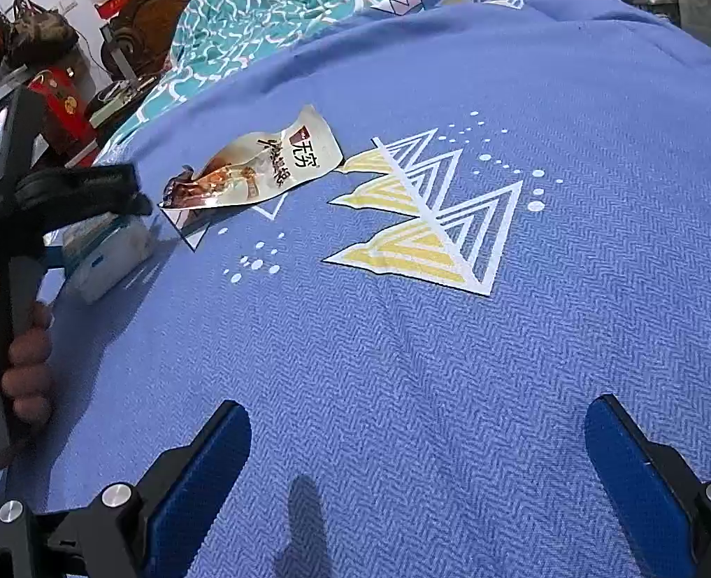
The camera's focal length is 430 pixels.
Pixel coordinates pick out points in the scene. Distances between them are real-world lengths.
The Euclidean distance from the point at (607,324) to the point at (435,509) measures 8.0 centimetres.
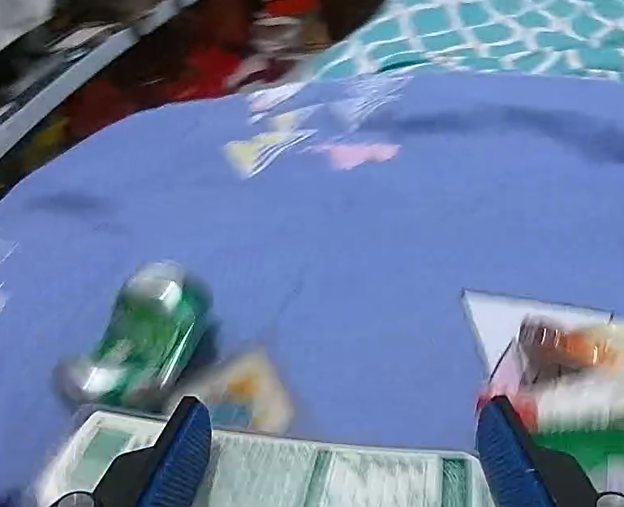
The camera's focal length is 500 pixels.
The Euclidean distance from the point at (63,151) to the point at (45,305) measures 95.3 centimetres.
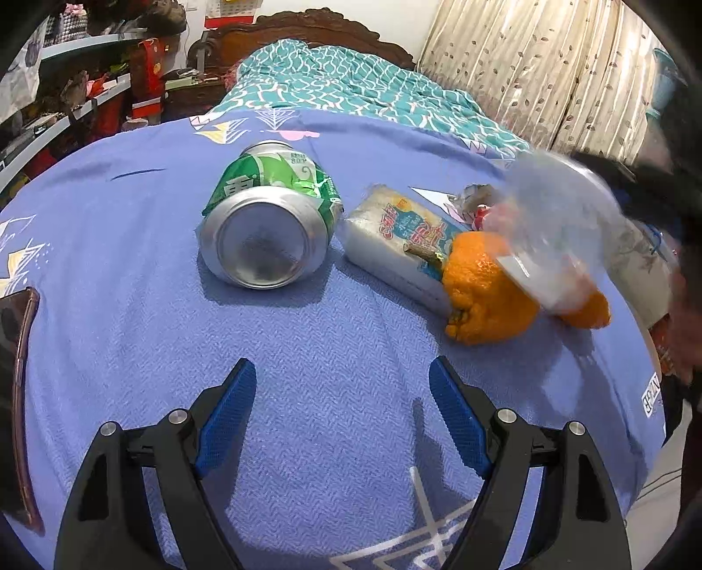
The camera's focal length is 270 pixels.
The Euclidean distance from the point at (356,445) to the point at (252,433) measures 4.8 centimetres.
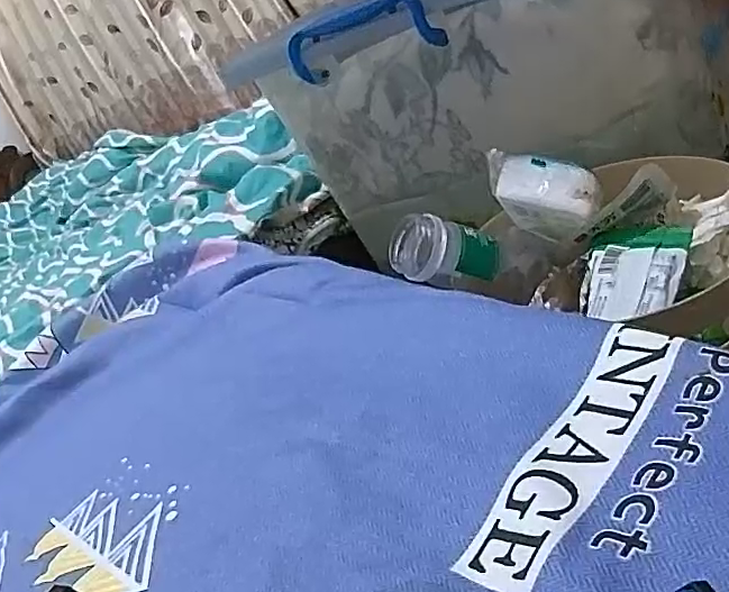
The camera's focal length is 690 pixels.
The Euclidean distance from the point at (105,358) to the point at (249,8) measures 113.9 centimetres.
